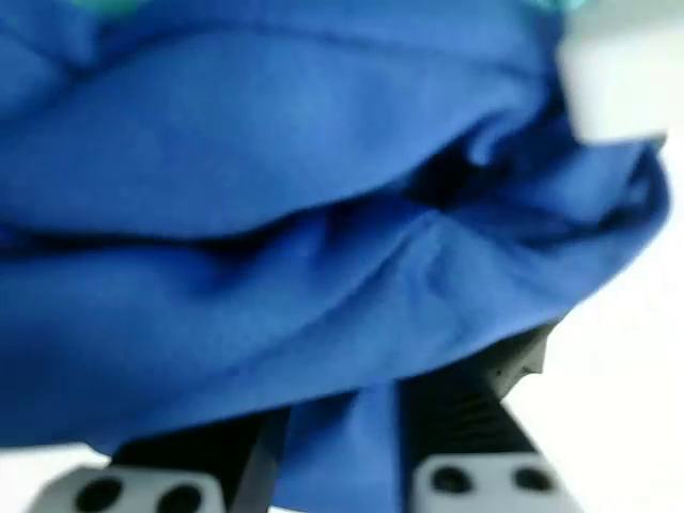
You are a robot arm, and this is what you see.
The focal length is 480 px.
### How much distance separates the camera from the point at column 669, row 275, in meters? Number only.
0.13

### In three-dimensional space, how far apart are the point at column 575, row 447 and the point at column 619, row 341, in meters? Number only.
0.05

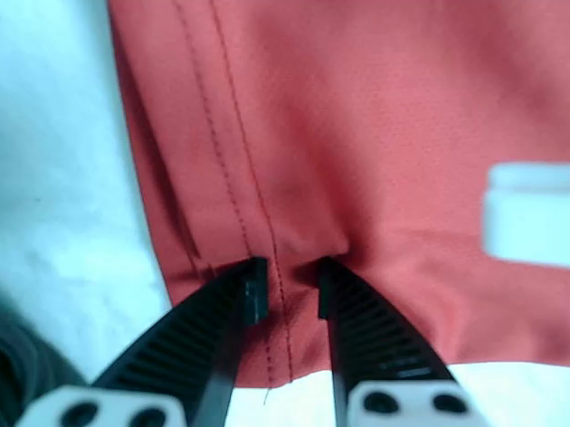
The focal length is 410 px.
### How much distance separates the camera from the red shirt @ column 357, row 131, in meters? Number only.
0.10

### In three-dimensional space, how far apart are the red shirt @ column 357, row 131 and the point at column 391, row 355, in meters? Number only.
0.05

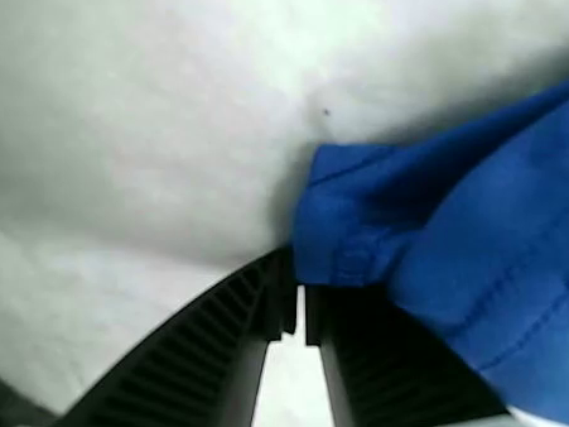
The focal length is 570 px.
### How much distance separates the camera from the blue shirt @ column 554, row 226, in meters? Number only.
0.10

### In three-dimensional space, how far apart are the point at column 493, row 195 and the point at column 491, row 6, in meters? Number only.
0.03

